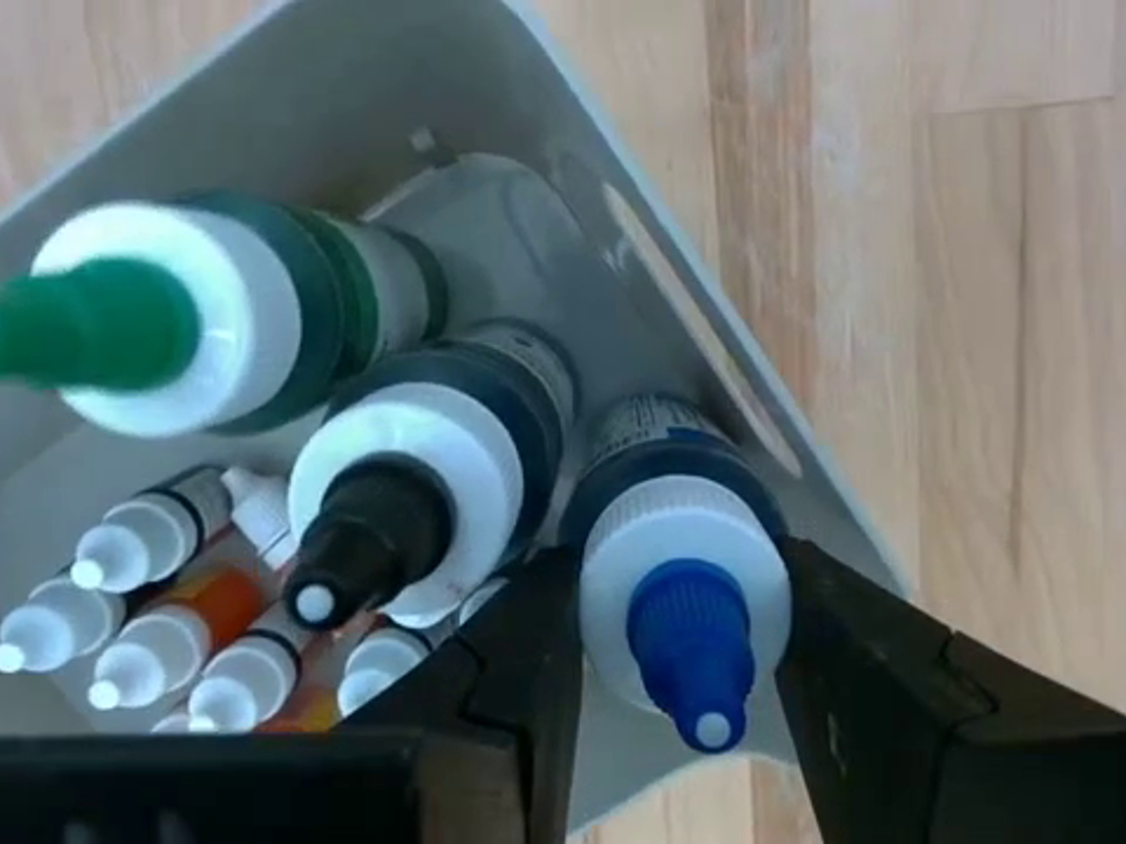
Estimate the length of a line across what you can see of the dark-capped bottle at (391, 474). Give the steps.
Physical size: about 3.9 cm
Opposite edges: (292, 474), (557, 474)
Size in the image = 557 - 292 = 265 px
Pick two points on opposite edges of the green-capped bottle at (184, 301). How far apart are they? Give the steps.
Physical size: about 2.8 cm
Opposite edges: (179, 204), (191, 429)
Size in the image = sqrt((191 - 179)^2 + (429 - 204)^2) = 225 px
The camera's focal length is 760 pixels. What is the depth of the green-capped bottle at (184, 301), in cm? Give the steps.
Distance from the camera = focal length * physical size / size in the image = 760 * 2.8 / 225 = 9.5 cm
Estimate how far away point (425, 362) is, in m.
0.118
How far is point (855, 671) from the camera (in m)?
0.075
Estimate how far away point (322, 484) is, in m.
0.106
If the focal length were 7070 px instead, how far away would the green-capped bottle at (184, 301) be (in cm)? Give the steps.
Distance from the camera = focal length * physical size / size in the image = 7070 * 2.8 / 225 = 88.0 cm
